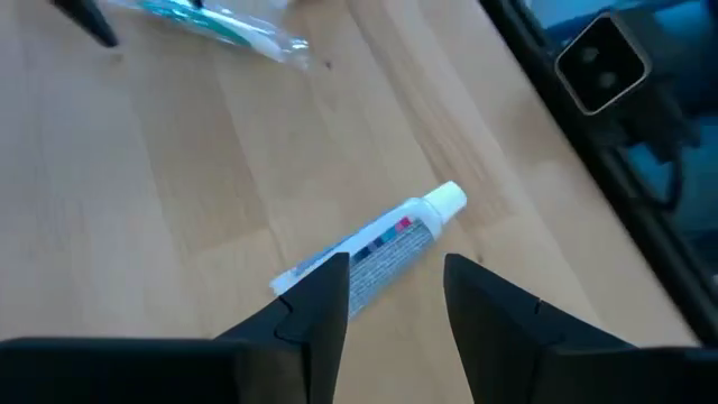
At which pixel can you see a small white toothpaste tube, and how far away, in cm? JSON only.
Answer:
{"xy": [370, 244], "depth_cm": 17.3}

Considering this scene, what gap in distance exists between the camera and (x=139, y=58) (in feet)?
0.69

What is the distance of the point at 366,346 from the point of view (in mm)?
172

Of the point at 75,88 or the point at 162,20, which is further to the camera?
the point at 162,20

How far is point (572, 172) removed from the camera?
21.8 cm

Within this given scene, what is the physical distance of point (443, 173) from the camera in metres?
0.21

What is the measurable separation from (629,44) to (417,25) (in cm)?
12.2

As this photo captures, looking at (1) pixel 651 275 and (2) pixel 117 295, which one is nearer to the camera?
(2) pixel 117 295

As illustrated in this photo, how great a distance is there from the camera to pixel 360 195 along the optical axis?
19.6cm

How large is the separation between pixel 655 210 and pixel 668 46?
89 mm

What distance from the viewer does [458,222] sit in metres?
0.20

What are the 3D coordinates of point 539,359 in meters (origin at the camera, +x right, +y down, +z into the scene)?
(0.028, 0.025, 0.058)

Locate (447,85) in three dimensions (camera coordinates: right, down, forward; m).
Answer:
(0.053, -0.076, 0.229)

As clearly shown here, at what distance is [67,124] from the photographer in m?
0.19

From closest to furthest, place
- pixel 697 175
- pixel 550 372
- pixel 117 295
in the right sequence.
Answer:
pixel 550 372 → pixel 117 295 → pixel 697 175

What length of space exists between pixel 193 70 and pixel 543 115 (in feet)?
0.71

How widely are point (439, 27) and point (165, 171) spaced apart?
0.19m

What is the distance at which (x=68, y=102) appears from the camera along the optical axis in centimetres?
19.5
